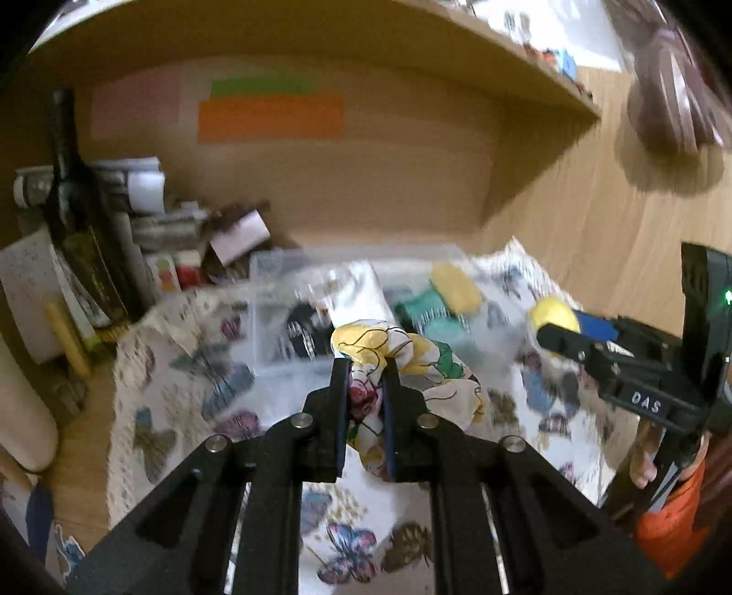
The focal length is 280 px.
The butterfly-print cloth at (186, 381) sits 220 millimetres from the camera.
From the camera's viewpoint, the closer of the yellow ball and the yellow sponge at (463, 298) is the yellow ball.
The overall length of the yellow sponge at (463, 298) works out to 80 millimetres.
